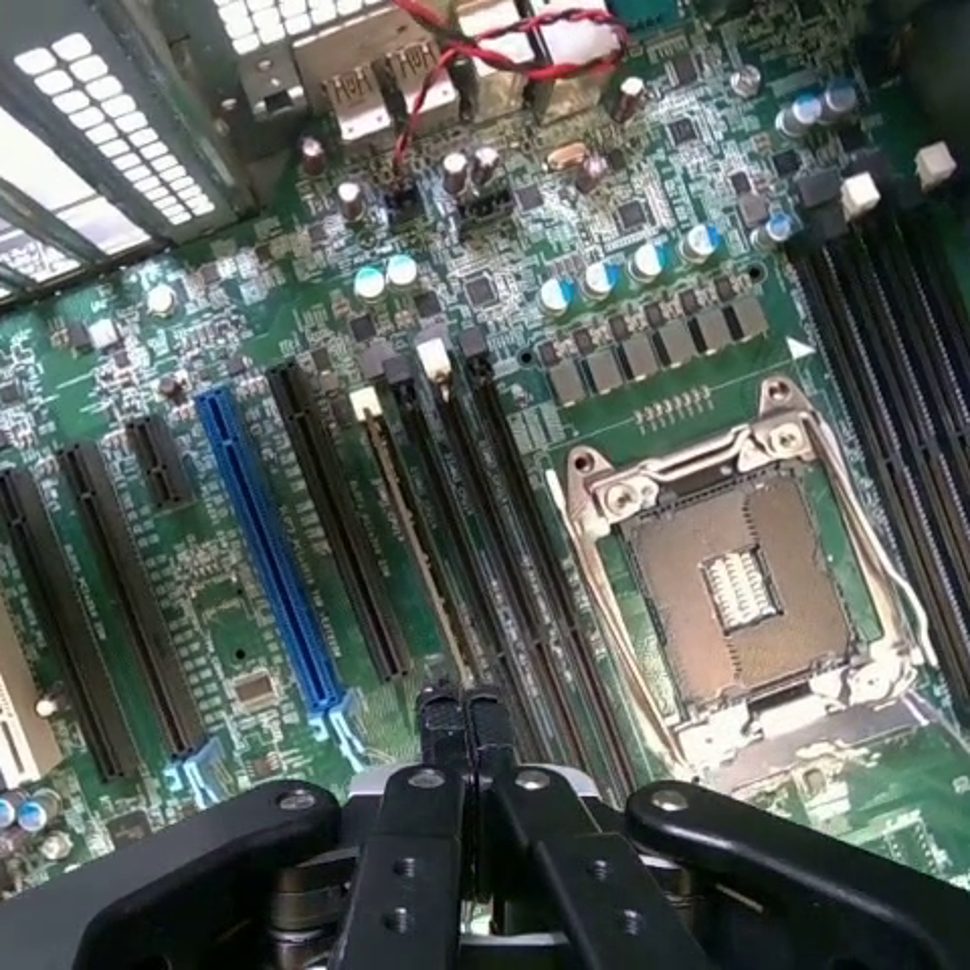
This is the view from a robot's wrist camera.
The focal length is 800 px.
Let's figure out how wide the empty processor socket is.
47 mm
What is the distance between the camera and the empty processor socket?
215 mm
